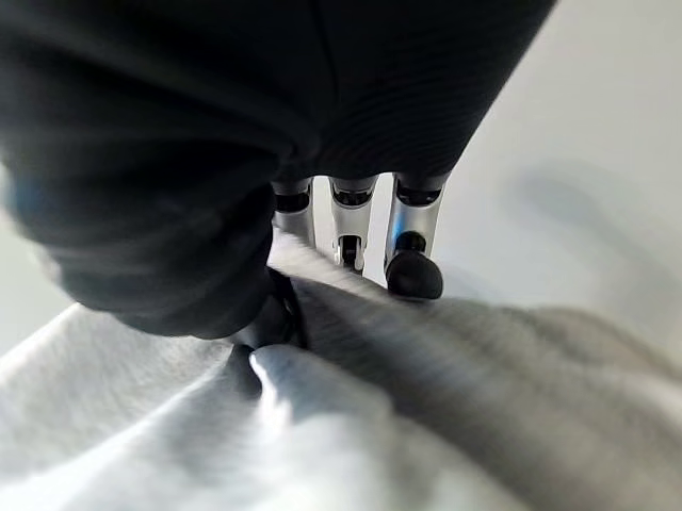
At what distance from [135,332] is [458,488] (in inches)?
4.09

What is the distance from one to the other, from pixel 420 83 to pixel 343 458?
0.081 meters

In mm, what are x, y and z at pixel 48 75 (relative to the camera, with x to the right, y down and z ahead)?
(-34, -24, 41)

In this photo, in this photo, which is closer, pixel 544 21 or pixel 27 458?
pixel 544 21

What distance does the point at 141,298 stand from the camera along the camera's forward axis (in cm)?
6.2

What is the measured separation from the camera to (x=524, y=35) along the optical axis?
0.189 ft

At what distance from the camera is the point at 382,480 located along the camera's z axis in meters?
0.076

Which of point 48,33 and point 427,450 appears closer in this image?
point 48,33

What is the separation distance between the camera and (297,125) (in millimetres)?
64

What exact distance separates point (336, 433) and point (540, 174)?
415mm

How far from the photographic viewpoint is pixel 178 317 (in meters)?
0.070

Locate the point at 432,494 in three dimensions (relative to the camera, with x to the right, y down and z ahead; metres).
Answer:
(0.025, 0.051, 0.077)

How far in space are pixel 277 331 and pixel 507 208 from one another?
1.301ft

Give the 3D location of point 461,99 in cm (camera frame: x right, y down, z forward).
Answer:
(2.7, -3.4, 6.6)

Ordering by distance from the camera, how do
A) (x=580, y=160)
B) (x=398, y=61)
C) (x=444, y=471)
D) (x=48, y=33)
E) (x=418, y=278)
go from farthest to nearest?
1. (x=580, y=160)
2. (x=418, y=278)
3. (x=444, y=471)
4. (x=398, y=61)
5. (x=48, y=33)

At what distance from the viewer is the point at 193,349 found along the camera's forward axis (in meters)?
0.110

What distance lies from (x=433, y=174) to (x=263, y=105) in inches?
2.75

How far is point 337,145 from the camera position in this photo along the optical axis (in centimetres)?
8.4

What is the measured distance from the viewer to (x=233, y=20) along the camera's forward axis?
0.039m

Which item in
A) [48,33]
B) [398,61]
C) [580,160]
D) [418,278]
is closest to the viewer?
[48,33]

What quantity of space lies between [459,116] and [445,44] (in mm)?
21

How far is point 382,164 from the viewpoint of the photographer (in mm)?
98
